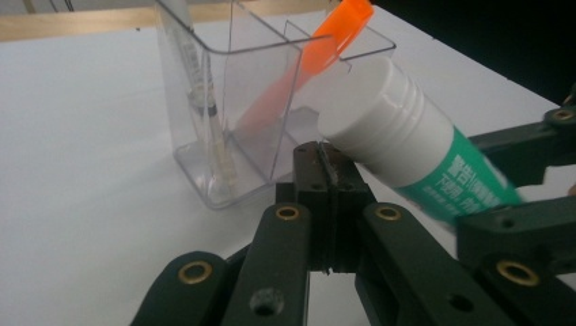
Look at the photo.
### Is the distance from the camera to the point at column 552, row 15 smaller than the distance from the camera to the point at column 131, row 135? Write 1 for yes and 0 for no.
0

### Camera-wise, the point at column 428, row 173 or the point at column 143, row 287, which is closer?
point at column 428, row 173

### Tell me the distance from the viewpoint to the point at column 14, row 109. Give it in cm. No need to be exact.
21

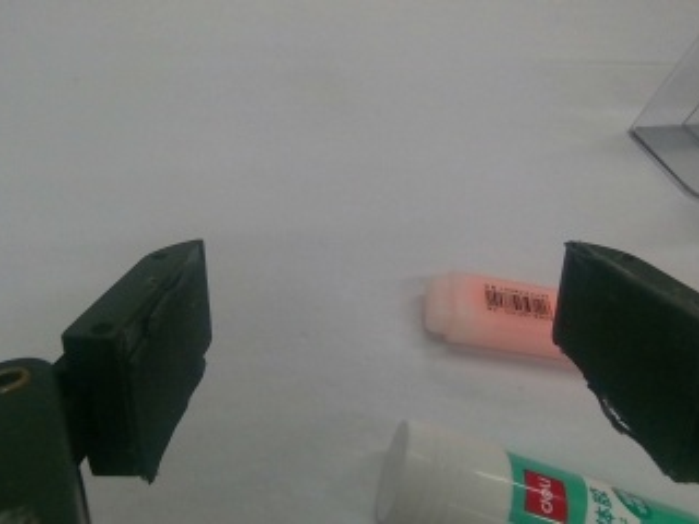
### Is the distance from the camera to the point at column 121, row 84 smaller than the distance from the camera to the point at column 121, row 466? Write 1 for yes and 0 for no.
0

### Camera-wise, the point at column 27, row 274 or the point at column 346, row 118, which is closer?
point at column 27, row 274

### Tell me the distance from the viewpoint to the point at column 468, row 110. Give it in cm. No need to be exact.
26

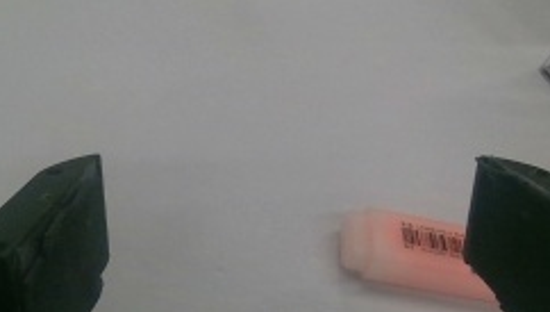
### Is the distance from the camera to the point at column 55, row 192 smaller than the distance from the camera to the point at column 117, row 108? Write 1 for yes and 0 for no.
1

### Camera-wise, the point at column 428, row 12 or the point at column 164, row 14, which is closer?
point at column 164, row 14

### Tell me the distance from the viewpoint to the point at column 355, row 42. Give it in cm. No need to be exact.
27

